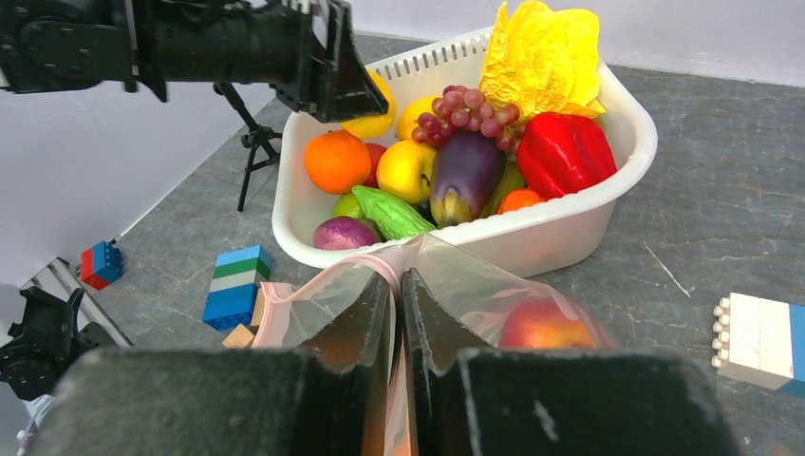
1. Between saying the red pepper located at (566,161) is on the photo's right and saying it is on the photo's left, which is accurate, the first or the second?
The first
2. If the eggplant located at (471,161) slid a bit rightward in the camera's view, would the room between it and the gripper become smaller or larger?
Larger
